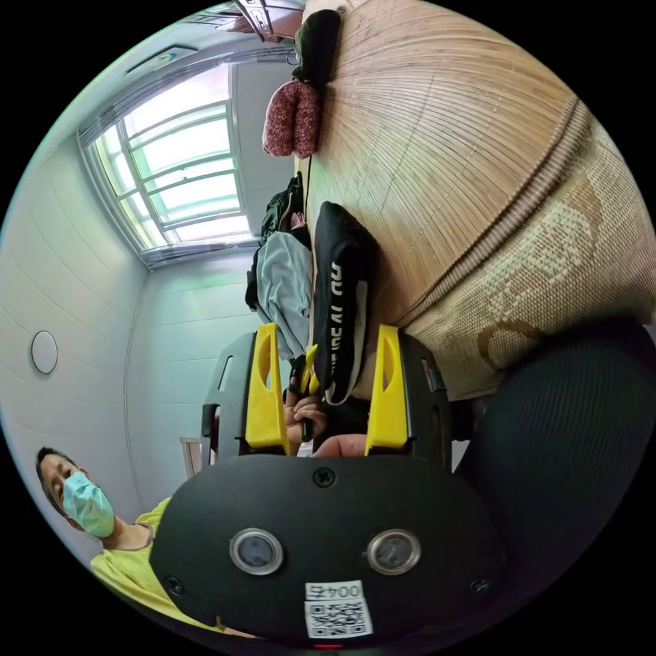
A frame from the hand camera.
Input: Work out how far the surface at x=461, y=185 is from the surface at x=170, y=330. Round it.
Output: Straight line: 3.1 m.
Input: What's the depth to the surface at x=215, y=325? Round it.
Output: Looks like 2.4 m.
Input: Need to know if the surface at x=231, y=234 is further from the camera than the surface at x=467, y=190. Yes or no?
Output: Yes.
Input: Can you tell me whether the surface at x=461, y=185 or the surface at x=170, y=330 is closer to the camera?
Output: It's the surface at x=461, y=185.
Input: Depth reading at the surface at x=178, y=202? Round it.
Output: Looks like 1.8 m.
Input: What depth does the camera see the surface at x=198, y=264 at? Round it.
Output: About 2.6 m from the camera.
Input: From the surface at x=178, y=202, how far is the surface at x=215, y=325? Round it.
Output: 1.9 m or so.
